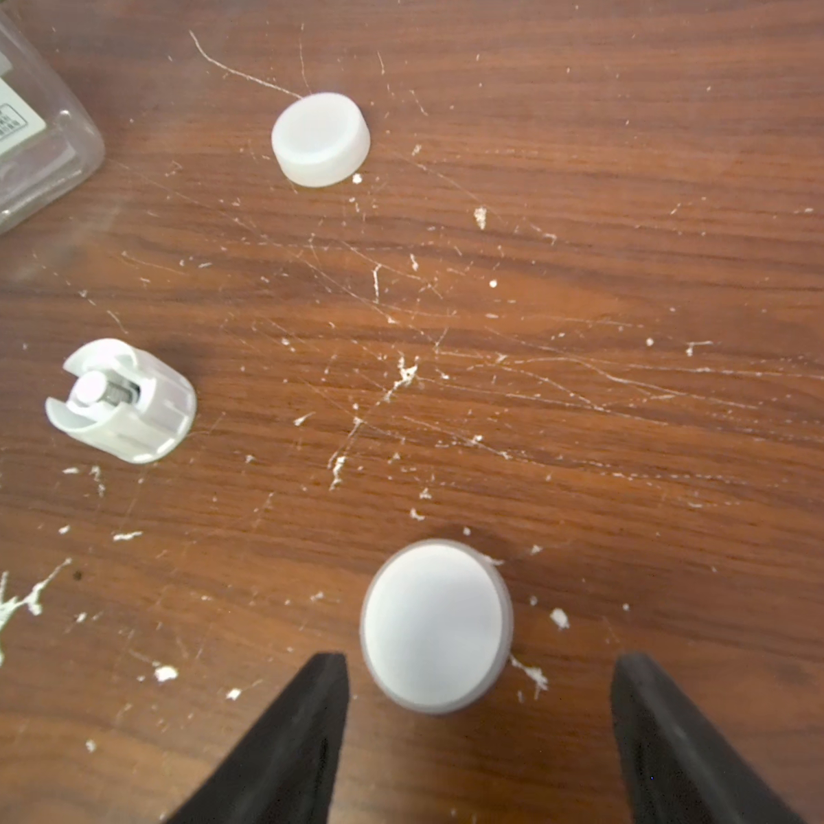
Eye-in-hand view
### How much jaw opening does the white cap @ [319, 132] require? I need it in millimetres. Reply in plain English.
Best guess: 41 mm.

